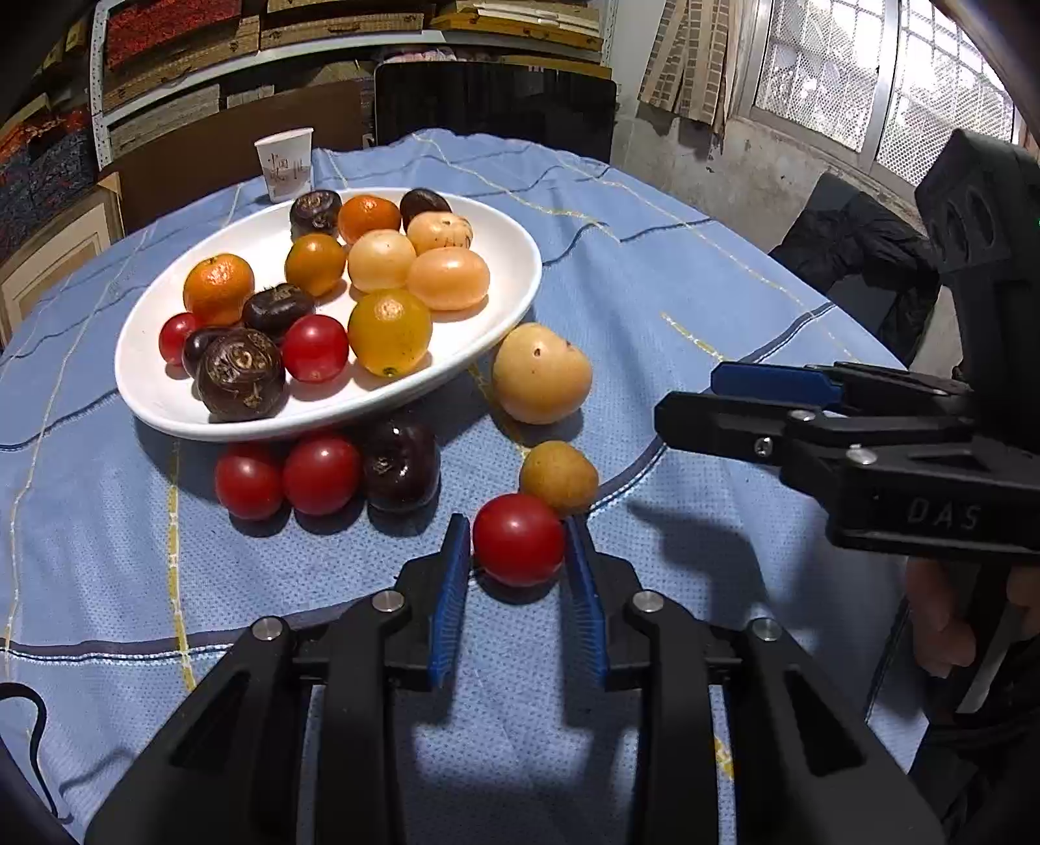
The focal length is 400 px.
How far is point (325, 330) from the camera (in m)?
0.150
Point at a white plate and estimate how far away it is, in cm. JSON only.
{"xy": [496, 236], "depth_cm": 24.0}
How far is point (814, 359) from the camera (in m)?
0.235
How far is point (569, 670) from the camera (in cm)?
10.9
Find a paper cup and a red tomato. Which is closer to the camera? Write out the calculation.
Paper cup: pixel (283, 153), depth ≈ 31.2 cm
Red tomato: pixel (518, 535), depth ≈ 11.1 cm
Depths: 11.1 < 31.2
Closer to the camera: red tomato
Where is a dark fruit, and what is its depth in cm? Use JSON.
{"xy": [240, 379], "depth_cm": 13.0}
